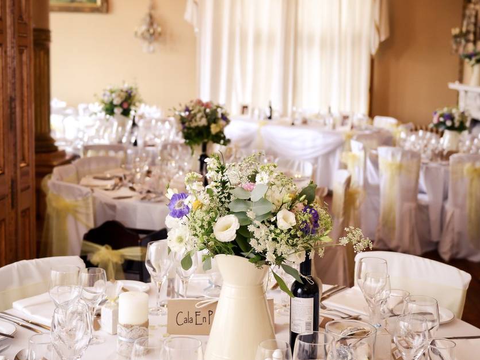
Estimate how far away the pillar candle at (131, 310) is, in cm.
196.6
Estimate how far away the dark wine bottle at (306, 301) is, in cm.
182.6
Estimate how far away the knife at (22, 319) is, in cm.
217.6
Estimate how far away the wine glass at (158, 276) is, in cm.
227.0
